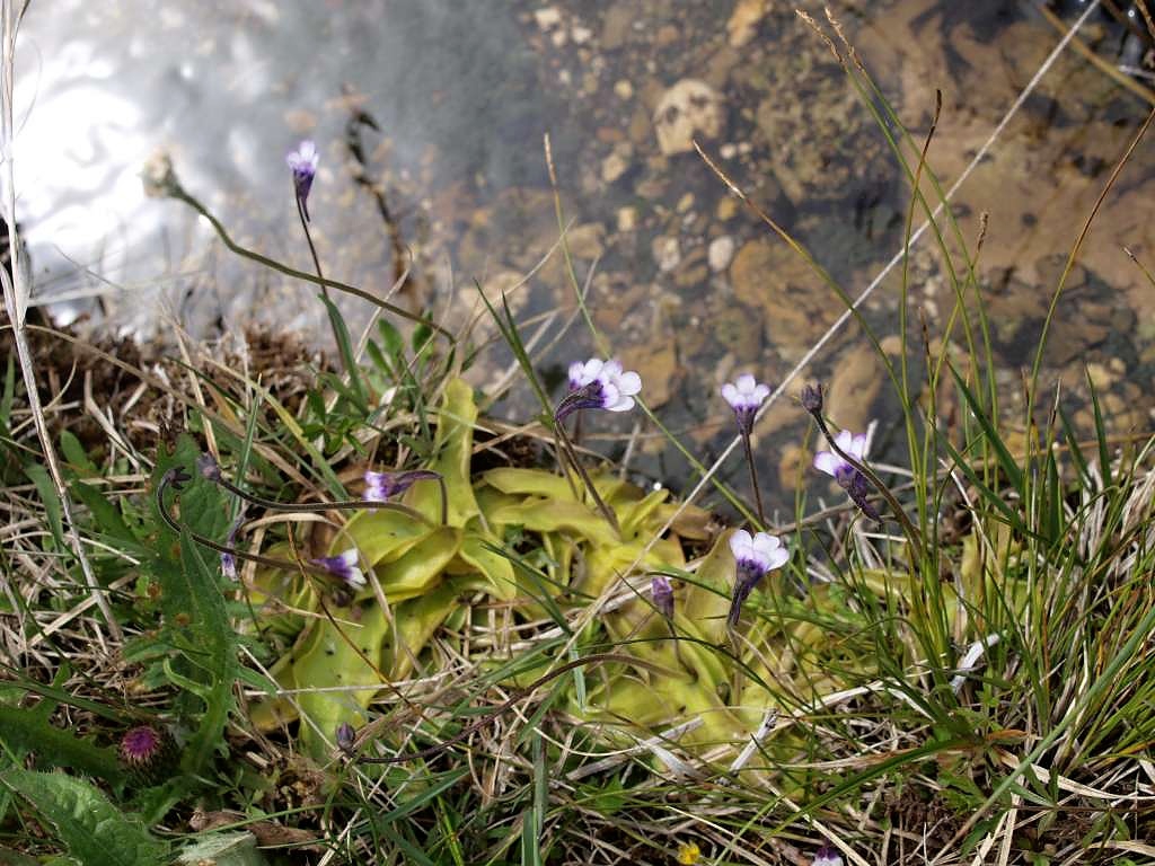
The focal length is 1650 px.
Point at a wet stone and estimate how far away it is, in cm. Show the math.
Location: (783, 295)
Opposite edges: (743, 245), (817, 338)
Apparent span = √((817 - 743)² + (338 - 245)²) = 119 px
True span ≈ 3.5 cm
Depth = focal length · true span / apparent span = 1650 · 3.5 / 119 = 48.5 cm
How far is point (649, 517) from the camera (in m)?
0.45
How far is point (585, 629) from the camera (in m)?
0.43
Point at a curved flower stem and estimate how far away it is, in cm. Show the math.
Location: (512, 701)
Opposite edges: (359, 761), (636, 657)
Apparent span = √((636 - 359)² + (761 - 657)²) = 296 px
True span ≈ 6.7 cm
Depth = focal length · true span / apparent span = 1650 · 6.7 / 296 = 37.3 cm
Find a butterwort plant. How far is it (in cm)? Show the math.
Location: (301, 192)
Opposite edges: (297, 146), (362, 404)
Apparent span = √((362 - 297)² + (404 - 146)²) = 266 px
True span ≈ 6.6 cm
Depth = focal length · true span / apparent span = 1650 · 6.6 / 266 = 40.9 cm
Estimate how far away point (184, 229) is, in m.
0.53
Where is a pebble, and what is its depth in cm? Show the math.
Location: (855, 387)
Opposite edges: (846, 429), (865, 343)
Apparent span = √((865 - 846)² + (429 - 343)²) = 88 px
True span ≈ 2.5 cm
Depth = focal length · true span / apparent span = 1650 · 2.5 / 88 = 46.9 cm
